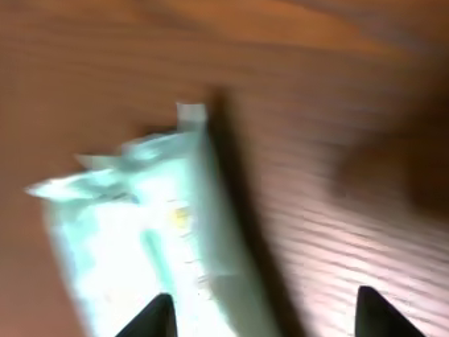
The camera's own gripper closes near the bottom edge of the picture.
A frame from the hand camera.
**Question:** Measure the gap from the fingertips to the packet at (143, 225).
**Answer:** 58 mm.

